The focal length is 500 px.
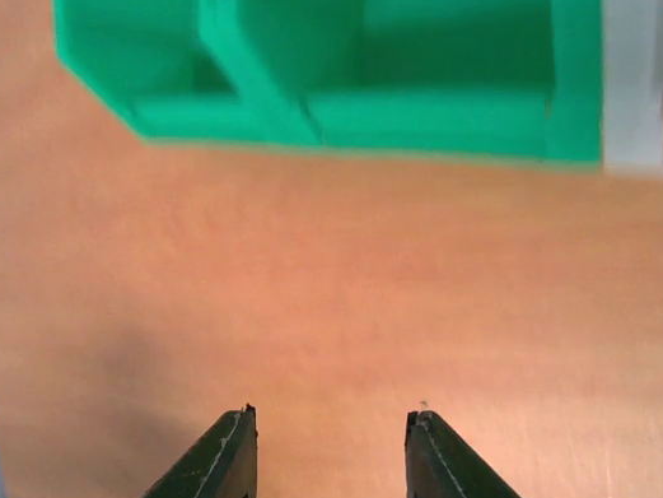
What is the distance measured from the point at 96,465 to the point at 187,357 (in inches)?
8.08

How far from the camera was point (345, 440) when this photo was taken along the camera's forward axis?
0.273 metres

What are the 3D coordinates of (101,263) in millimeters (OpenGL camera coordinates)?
(-185, -11, -399)

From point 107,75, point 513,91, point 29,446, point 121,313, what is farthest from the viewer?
point 29,446

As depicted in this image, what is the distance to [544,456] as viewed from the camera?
20.9cm

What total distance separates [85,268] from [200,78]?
21.1 cm

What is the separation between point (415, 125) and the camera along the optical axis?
0.181 meters

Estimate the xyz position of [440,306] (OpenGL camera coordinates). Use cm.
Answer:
(5.0, -2.6, -22.8)

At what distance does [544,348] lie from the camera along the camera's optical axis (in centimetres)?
20.3

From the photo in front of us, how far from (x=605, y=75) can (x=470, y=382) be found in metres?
0.143

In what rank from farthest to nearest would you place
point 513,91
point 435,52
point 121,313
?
point 121,313 > point 435,52 > point 513,91

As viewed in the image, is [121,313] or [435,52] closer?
[435,52]

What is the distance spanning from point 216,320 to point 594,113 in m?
0.250

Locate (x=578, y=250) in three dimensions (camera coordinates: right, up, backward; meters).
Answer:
(0.094, -0.001, -0.191)

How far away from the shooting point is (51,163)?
42.3 cm

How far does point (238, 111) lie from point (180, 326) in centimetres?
18.1

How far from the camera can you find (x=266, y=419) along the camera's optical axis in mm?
308

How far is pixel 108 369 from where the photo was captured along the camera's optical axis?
1.368ft

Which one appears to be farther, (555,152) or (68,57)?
(68,57)

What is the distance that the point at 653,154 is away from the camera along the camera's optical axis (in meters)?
0.143

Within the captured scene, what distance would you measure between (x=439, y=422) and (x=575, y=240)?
0.134 metres

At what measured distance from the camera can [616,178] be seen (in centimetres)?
18.0

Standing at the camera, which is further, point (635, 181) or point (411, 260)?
point (411, 260)
